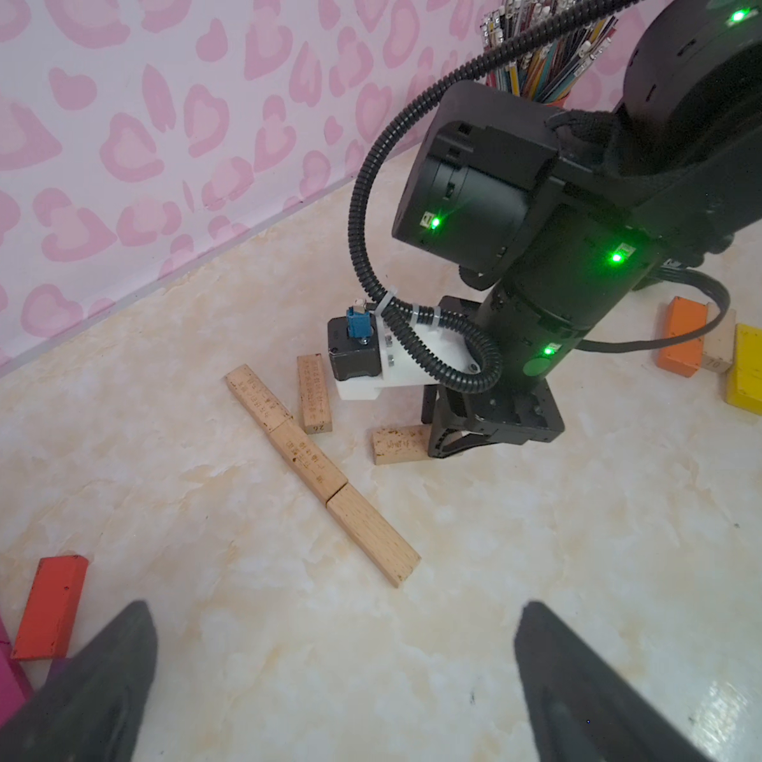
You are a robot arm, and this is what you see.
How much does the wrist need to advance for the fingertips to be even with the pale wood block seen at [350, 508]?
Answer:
Roughly 7.4 in.
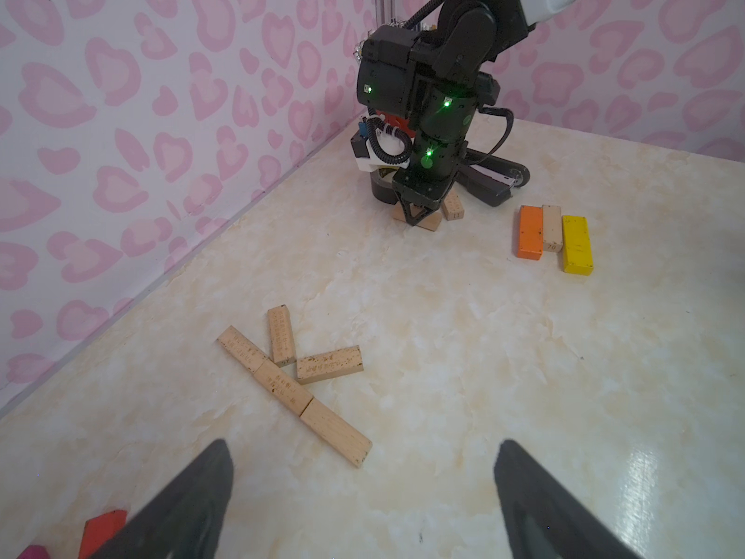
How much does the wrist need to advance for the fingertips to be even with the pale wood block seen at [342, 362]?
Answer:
Roughly 8.5 in.
